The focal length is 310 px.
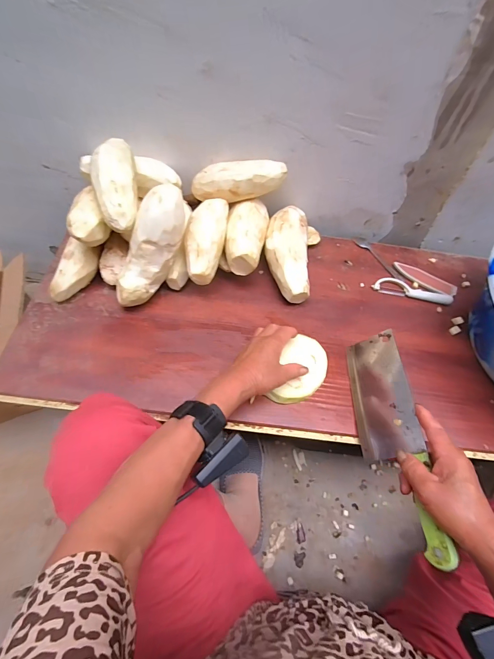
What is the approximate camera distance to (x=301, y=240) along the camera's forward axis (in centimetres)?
53.3

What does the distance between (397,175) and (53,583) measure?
68.3 cm

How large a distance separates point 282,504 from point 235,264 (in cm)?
48.6

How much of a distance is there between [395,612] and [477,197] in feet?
2.278

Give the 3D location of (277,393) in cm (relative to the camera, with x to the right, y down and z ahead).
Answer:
(4.4, 9.3, 45.1)

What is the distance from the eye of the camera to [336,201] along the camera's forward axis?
591 millimetres

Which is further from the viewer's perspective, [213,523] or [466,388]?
[466,388]

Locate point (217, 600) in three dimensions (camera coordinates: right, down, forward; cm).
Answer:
(-3.3, 30.0, 34.5)

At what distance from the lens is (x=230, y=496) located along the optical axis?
0.553 metres

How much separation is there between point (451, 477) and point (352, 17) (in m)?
0.555

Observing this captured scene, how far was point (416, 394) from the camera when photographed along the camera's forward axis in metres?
0.489

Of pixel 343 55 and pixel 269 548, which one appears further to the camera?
pixel 269 548

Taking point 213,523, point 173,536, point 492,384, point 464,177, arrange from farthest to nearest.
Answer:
point 464,177 > point 492,384 > point 213,523 > point 173,536

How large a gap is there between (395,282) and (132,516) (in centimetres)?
54.6

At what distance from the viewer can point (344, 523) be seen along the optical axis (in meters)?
0.623

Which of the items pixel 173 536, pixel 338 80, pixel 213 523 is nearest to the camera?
pixel 173 536

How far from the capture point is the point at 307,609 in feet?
1.153

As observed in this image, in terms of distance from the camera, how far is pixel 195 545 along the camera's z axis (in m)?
0.353

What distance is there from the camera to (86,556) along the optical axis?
0.222 m

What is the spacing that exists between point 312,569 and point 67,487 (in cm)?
50.0

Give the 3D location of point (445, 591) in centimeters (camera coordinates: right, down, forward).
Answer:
(27.9, 36.6, 43.5)

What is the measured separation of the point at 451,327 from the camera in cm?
54.6
